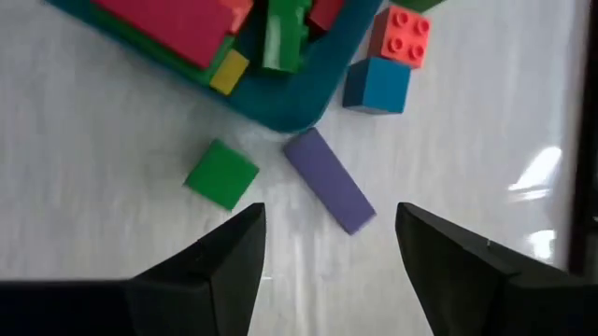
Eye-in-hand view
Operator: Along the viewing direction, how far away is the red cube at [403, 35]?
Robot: Around 20.0 centimetres.
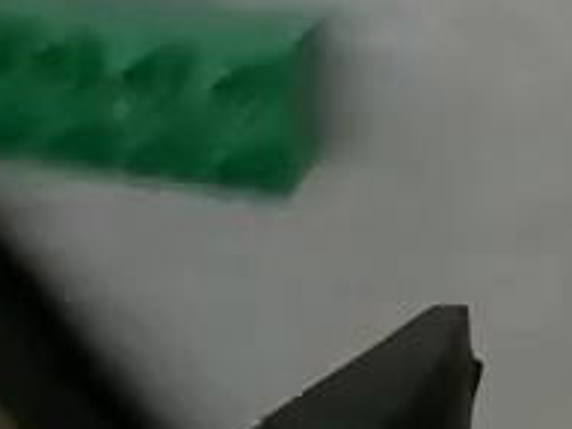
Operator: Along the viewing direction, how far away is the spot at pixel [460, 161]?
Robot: Around 20.0 centimetres.
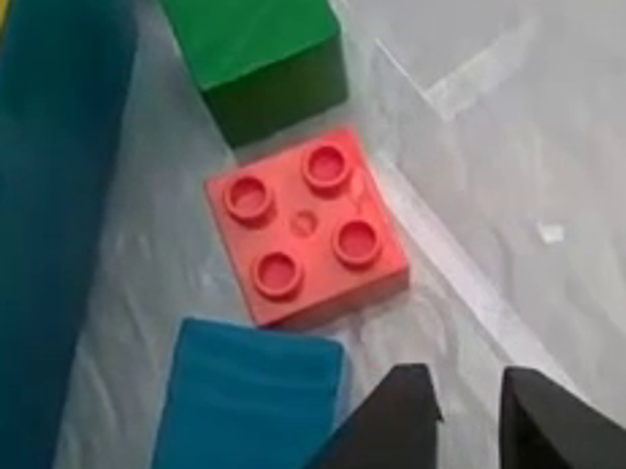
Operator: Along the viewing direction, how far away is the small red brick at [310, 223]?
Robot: Around 17.5 centimetres.
